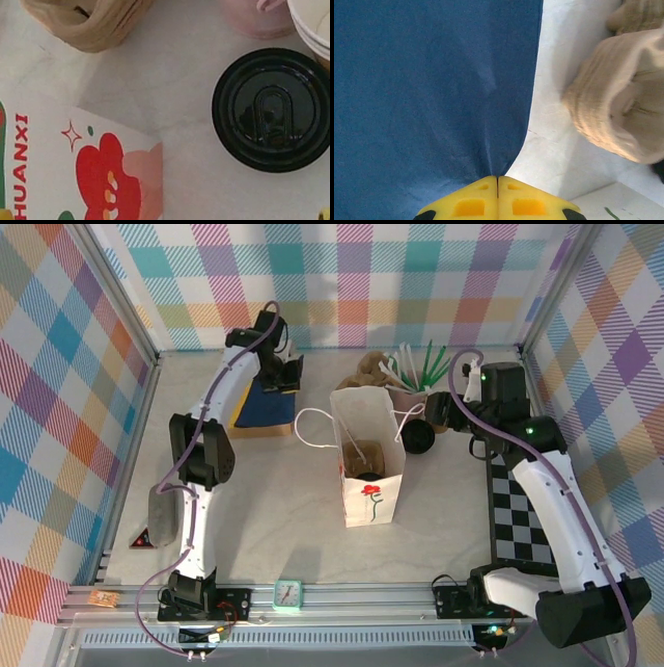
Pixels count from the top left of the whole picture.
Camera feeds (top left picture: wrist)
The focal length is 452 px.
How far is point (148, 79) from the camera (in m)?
0.421
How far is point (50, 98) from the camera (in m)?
0.249
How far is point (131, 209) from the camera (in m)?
0.313
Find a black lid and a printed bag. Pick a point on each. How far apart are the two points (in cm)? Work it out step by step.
Black lid: pixel (275, 110), depth ≈ 34.0 cm
Printed bag: pixel (58, 187), depth ≈ 23.8 cm
Gap in the image plane ≈ 14.4 cm
Depth gap = 34.0 − 23.8 = 10.2 cm
Total distance = √(gap in the image plane² + depth gap²) = √(14.4² + 10.2²) = 17.6 cm
